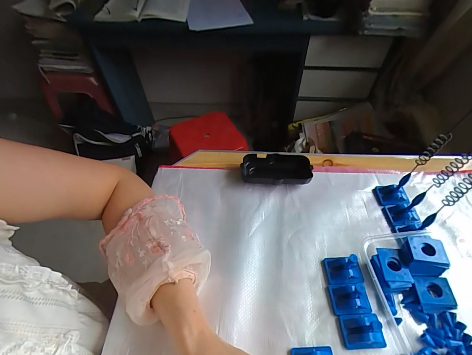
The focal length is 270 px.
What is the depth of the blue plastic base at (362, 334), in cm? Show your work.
Endpoints: (340, 331), (382, 331)
True span ≈ 4.7 cm
Span in the image = 382 - 340 = 42 px
Distance = focal length · true span / span in the image = 270 · 4.7 / 42 = 30.2 cm
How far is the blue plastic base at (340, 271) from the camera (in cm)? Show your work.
Endpoints: (324, 273), (360, 268)
True span ≈ 4.4 cm
Span in the image = √((360 - 324)² + (273 - 268)²) = 36 px
Distance = focal length · true span / span in the image = 270 · 4.4 / 36 = 33.0 cm
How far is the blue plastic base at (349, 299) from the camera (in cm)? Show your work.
Endpoints: (329, 299), (368, 299)
True span ≈ 4.6 cm
Span in the image = 368 - 329 = 39 px
Distance = focal length · true span / span in the image = 270 · 4.6 / 39 = 31.8 cm
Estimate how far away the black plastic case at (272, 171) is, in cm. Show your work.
Endpoints: (240, 169), (312, 169)
True span ≈ 11.7 cm
Span in the image = 312 - 240 = 72 px
Distance = focal length · true span / span in the image = 270 · 11.7 / 72 = 43.9 cm
